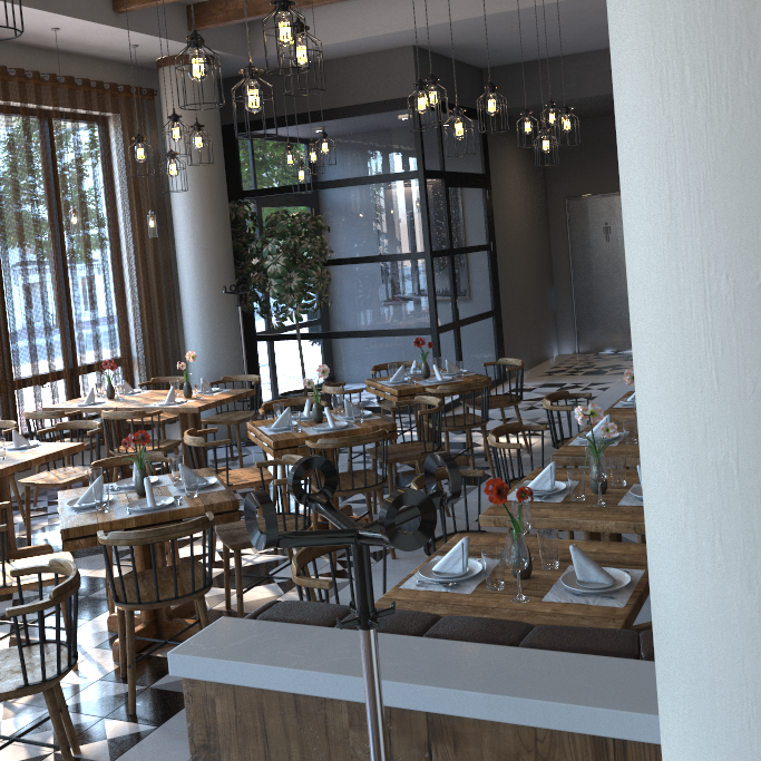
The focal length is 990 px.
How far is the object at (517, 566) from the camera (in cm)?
326.9
